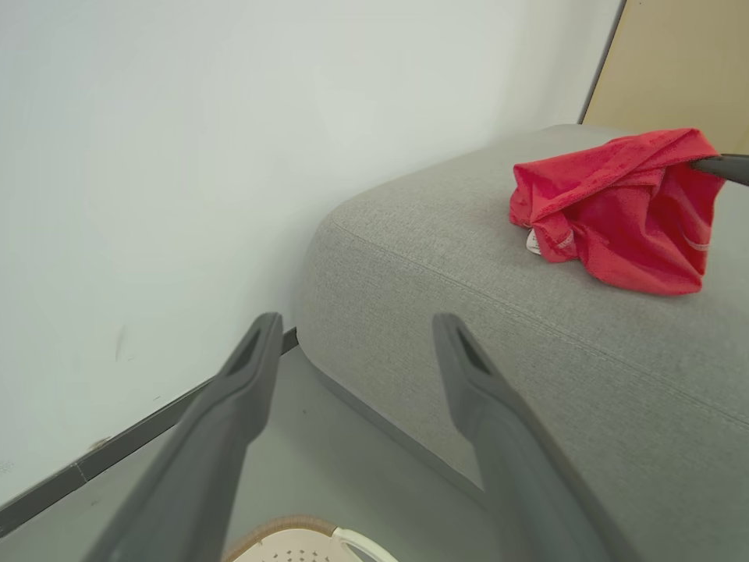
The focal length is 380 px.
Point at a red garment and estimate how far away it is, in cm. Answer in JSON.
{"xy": [612, 201], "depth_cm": 32.2}
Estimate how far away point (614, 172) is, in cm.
31.1
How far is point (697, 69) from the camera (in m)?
1.353
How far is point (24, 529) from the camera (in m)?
0.422
